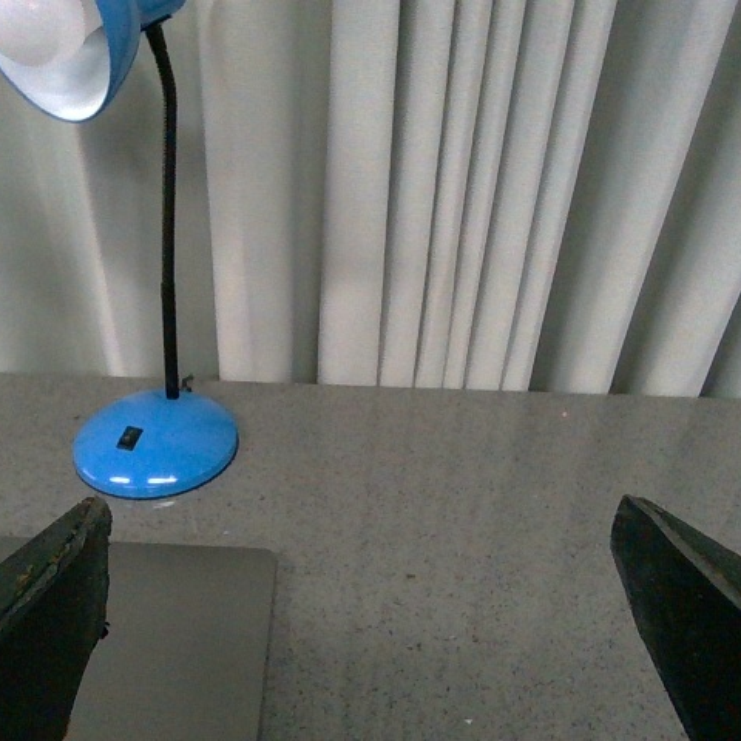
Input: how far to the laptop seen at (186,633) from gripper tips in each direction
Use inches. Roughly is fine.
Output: 3 inches left / 10 inches down / 6 inches forward
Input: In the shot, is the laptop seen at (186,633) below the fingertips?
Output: yes
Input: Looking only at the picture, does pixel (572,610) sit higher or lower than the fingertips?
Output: lower
